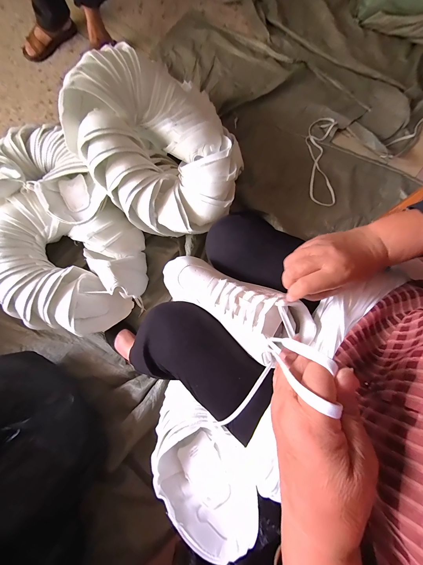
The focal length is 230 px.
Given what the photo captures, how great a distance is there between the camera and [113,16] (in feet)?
3.778

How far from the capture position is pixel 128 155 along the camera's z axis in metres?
0.676

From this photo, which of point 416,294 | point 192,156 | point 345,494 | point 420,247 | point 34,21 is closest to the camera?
point 345,494

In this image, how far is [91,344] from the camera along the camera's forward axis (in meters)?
0.805

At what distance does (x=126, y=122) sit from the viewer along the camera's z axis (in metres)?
0.673

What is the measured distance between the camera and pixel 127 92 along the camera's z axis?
0.639 metres

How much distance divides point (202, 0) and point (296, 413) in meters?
1.731

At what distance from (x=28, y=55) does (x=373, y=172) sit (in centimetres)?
161.6

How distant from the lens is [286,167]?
35.50 inches

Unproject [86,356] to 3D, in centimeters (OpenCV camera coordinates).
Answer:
(-42.2, 25.1, 79.2)

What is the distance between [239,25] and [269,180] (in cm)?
85.7

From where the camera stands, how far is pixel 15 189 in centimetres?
72.1

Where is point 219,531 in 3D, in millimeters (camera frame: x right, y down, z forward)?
(14, 444, 419)

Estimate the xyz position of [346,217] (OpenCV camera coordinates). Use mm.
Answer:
(521, -249, 903)

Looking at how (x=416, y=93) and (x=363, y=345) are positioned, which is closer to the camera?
(x=363, y=345)

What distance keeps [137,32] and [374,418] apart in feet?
5.661

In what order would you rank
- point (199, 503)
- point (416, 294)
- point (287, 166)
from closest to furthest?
point (416, 294) < point (199, 503) < point (287, 166)

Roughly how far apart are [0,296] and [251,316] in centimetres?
78.6

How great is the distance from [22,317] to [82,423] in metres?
0.364

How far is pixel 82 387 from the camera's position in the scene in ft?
2.327

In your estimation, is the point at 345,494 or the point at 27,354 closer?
the point at 345,494

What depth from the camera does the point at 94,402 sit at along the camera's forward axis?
0.701 meters
